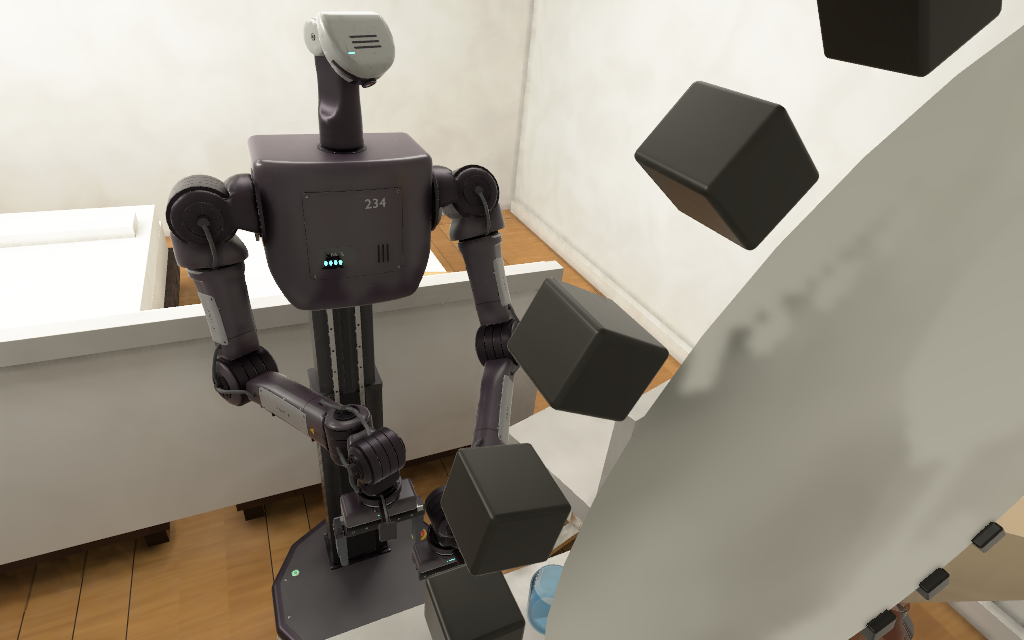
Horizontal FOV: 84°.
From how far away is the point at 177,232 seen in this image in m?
0.860

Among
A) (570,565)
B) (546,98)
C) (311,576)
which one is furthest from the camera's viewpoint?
(546,98)

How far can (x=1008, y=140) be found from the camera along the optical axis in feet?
0.573

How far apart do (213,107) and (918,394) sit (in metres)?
4.243

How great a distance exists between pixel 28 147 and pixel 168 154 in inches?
28.14

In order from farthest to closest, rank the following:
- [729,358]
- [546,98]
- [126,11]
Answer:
[546,98]
[126,11]
[729,358]

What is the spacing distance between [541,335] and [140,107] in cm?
426.4

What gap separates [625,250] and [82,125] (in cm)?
339.7

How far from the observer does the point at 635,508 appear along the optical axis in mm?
196

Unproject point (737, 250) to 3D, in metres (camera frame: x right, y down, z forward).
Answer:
(1.107, -0.341, 2.784)

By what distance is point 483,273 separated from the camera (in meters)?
1.074

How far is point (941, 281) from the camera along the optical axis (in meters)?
0.204

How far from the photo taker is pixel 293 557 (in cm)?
170.0

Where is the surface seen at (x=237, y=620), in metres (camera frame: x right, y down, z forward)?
(-0.863, 0.945, 1.784)

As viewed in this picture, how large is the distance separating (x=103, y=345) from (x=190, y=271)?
0.732m

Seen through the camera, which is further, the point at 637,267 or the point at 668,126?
the point at 637,267

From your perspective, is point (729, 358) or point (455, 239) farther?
point (455, 239)

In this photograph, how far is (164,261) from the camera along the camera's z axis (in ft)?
10.022

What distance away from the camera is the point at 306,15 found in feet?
11.844

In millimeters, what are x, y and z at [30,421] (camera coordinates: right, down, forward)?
(-1240, 261, 1461)

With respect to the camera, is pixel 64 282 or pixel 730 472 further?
pixel 64 282

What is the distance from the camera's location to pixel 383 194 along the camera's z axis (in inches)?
37.26

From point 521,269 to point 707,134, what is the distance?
1.757 m
